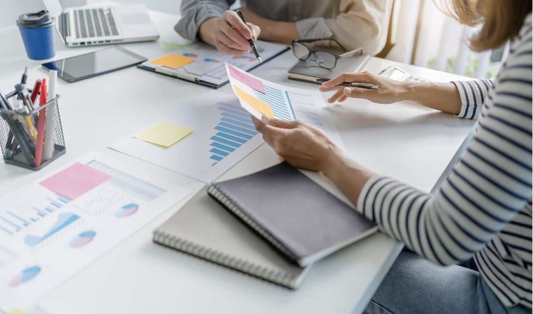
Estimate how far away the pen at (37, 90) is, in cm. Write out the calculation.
Edge pixels: (42, 78), (32, 103)
Physical span parallel to the image plane ≈ 5.1 cm
Span in pixels = √((42 - 32)² + (103 - 78)²) = 27 px
Focal length ≈ 440 px
Depth = focal length · physical span / span in pixels = 440 · 5.1 / 27 = 83.1 cm
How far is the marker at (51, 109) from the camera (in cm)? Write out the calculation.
Edge pixels: (54, 69), (47, 160)
Physical span parallel to the image plane ≈ 17.3 cm
Span in pixels = √((54 - 47)² + (160 - 69)²) = 91 px
Depth = focal length · physical span / span in pixels = 440 · 17.3 / 91 = 83.6 cm
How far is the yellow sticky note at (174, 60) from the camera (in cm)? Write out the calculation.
Edge pixels: (149, 62), (194, 59)
Physical span parallel to the image plane ≈ 13.3 cm
Span in pixels = √((194 - 149)² + (62 - 59)²) = 45 px
Depth = focal length · physical span / span in pixels = 440 · 13.3 / 45 = 130.0 cm
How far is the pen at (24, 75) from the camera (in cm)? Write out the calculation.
Edge pixels: (26, 66), (23, 84)
Physical span parallel to the image plane ≈ 3.5 cm
Span in pixels = √((26 - 23)² + (84 - 66)²) = 18 px
Depth = focal length · physical span / span in pixels = 440 · 3.5 / 18 = 85.6 cm
